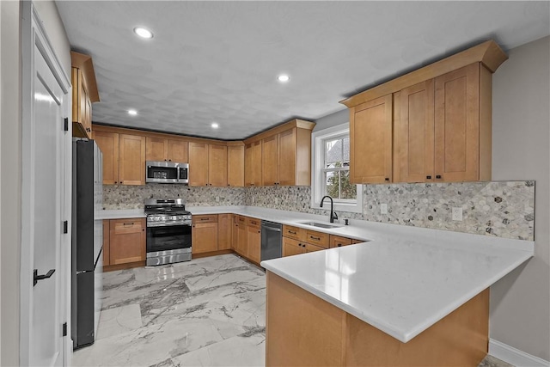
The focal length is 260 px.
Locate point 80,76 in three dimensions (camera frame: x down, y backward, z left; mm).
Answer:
(-900, -2170, 1630)

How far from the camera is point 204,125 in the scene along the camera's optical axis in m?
4.50

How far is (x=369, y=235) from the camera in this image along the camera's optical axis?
2.73m

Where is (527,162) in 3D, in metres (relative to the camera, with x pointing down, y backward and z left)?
(-0.16, -1.97, -1.91)

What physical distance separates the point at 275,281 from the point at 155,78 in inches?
90.1

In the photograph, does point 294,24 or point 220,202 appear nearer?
point 294,24

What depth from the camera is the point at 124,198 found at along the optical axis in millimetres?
4926

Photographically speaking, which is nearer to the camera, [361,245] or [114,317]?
[361,245]

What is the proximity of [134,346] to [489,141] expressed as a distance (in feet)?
11.2

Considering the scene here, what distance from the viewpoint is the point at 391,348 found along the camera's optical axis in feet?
3.99

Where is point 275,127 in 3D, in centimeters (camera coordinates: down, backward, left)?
(-97, -452, -1)

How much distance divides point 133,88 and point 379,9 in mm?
2526

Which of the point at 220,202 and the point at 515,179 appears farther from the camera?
the point at 220,202

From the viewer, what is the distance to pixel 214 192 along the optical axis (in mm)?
5910

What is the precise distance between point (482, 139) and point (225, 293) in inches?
122

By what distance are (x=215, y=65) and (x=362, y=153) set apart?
1772 mm

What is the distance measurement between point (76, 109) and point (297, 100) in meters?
2.25

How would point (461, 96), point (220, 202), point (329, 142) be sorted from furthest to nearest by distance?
point (220, 202) → point (329, 142) → point (461, 96)

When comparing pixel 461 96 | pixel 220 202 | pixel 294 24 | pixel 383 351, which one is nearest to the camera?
pixel 383 351

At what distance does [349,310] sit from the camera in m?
1.03

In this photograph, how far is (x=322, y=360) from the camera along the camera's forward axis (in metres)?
1.18

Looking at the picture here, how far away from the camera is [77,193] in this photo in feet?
6.66

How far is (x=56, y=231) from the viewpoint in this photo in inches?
66.5
